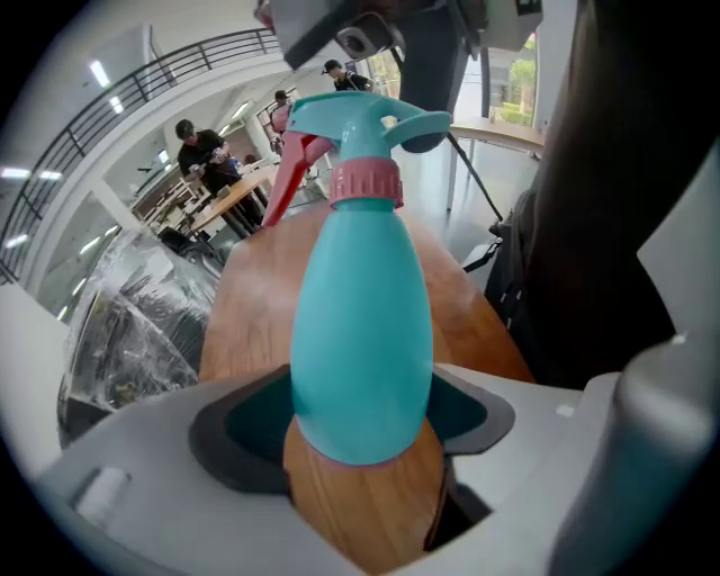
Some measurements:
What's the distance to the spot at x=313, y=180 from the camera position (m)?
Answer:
2.727 m.
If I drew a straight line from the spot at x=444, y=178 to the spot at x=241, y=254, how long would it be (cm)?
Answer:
233.1 cm.
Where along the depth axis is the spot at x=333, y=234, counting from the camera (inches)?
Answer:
2.4 in.
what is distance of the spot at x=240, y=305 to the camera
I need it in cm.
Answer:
35.1 cm.
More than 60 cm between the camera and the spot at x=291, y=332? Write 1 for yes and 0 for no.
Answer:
0
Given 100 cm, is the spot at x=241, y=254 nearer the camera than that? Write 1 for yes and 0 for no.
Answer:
1
